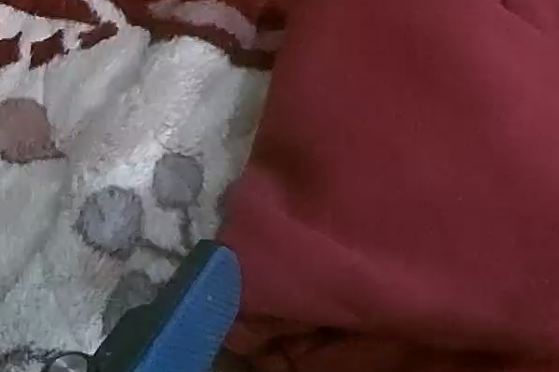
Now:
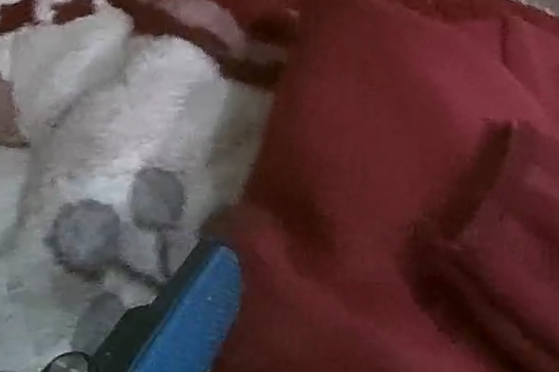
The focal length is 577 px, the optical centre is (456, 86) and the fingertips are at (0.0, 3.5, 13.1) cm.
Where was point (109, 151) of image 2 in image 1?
[128, 143]
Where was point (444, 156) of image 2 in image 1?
[446, 96]
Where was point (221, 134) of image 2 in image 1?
[235, 115]
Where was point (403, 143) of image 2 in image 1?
[393, 88]
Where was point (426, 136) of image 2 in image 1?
[423, 83]
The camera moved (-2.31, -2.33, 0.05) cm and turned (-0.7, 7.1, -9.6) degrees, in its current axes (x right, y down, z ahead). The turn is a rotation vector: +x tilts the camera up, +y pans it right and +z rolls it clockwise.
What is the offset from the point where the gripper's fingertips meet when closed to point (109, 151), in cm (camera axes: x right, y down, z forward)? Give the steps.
Same point in image 1: (128, 143)
Lens distortion: significant, but it mostly cancels in the depth
Without the rotation = (128, 143) rotated by (0.7, -7.1, 9.6) degrees = (21, 74)
Shift in x = 21 - 109 = -88 px
Pixels from centre = 21 - 456 = -435 px
Depth = (focal length * move right - pixels from centre * move ahead) / shift = (577 * (-2.31) - (-435) * 0.05) / (-88) = (-1332.87 - (-21.75)) / (-88) = -1311.12 / (-88) = 14.9 cm
Right of the camera ≈ -10.4 cm
Down from the camera ≈ 2.0 cm
Offset = (right, down, depth) - fingertips = (-10.4, 2.0, 14.9) - (0.0, 3.5, 13.1) = (-10.4, -1.5, 1.8) cm
Between the fingers? no
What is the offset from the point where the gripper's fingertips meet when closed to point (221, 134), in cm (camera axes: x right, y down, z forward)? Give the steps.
Same point in image 1: (235, 115)
Lens distortion: significant, but it mostly cancels in the depth
Without the rotation = (235, 115) rotated by (0.7, -7.1, 9.6) degrees = (148, 64)
Shift in x = 148 - 221 = -73 px
Pixels from centre = 148 - 456 = -308 px
Depth = (focal length * move right - pixels from centre * move ahead) / shift = (577 * (-2.31) - (-308) * 0.05) / (-73) = (-1332.87 - (-15.4)) / (-73) = -1317.47 / (-73) = 18.0 cm
Right of the camera ≈ -7.8 cm
Down from the camera ≈ 1.6 cm
Offset = (right, down, depth) - fingertips = (-7.8, 1.6, 18.0) - (0.0, 3.5, 13.1) = (-7.8, -1.9, 4.9) cm
Between the fingers? no
